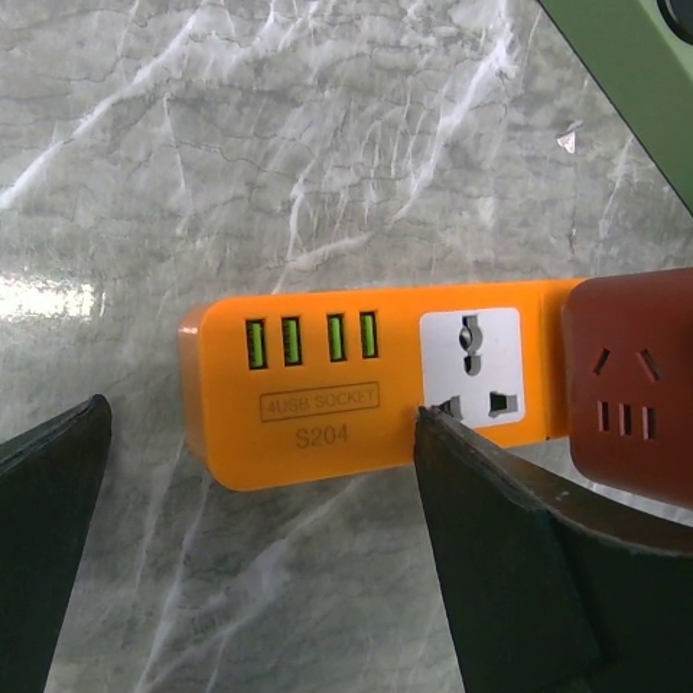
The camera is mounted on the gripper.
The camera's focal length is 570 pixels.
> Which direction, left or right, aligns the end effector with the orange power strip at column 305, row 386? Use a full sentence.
Aligning the TCP with the orange power strip at column 305, row 386 requires a shift to the right.
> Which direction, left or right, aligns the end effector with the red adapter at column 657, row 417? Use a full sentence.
Aligning the TCP with the red adapter at column 657, row 417 requires a shift to the right.
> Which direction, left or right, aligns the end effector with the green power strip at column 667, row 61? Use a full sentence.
Aligning the TCP with the green power strip at column 667, row 61 requires a shift to the right.
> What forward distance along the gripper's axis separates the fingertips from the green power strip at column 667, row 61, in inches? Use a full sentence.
The green power strip at column 667, row 61 lies ahead of the gripper tips, along the gripper axis, by 4.7 in.
